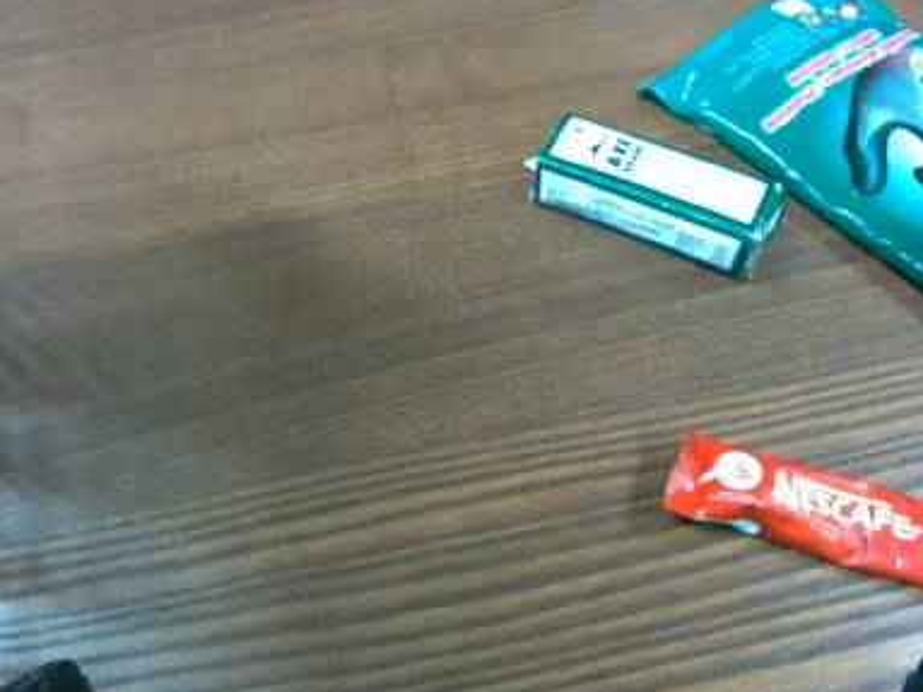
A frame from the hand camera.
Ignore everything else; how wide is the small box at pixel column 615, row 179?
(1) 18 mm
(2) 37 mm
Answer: 2
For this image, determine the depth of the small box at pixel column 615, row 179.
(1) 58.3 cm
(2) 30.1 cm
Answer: 2
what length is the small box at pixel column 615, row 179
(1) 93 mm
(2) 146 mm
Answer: 1
